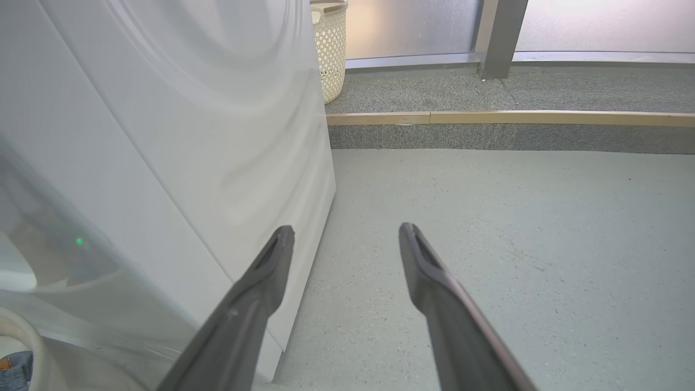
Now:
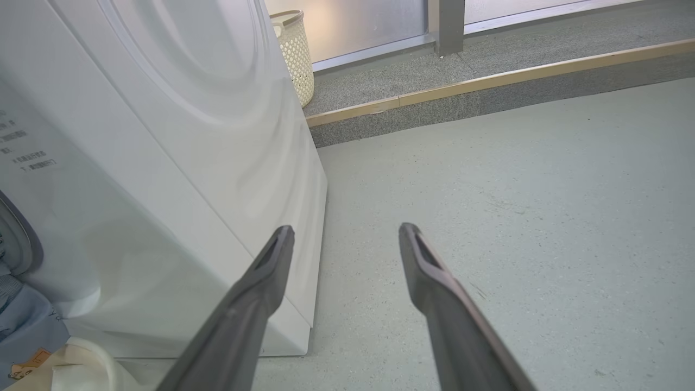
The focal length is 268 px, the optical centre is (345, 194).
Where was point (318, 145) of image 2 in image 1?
[334, 146]
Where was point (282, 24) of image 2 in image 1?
[323, 10]
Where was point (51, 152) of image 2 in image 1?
out of view
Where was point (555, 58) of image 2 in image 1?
[606, 106]
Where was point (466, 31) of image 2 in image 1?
[514, 58]
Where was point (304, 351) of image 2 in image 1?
[269, 378]
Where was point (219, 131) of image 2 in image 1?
[216, 114]
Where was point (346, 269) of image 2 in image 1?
[335, 289]
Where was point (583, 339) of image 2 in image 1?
out of view
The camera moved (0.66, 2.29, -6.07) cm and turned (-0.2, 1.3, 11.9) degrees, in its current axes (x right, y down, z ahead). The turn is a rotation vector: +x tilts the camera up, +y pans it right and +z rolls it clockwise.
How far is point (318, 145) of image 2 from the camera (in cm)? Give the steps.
Match in image 1: (334, 146)
Lens distortion: small
Without the rotation = (334, 146) rotated by (0.2, -1.3, -11.9) degrees = (318, 149)
Shift in y = 149 - 145 = 4 px, too small to triangulate
Depth: about 96.2 cm
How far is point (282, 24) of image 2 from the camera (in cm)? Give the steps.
Match in image 1: (323, 10)
Lens distortion: small
Without the rotation = (323, 10) rotated by (0.2, -1.3, -11.9) degrees = (279, 17)
Shift in y = 17 - 24 = -7 px, too small to triangulate
Depth: about 73.7 cm
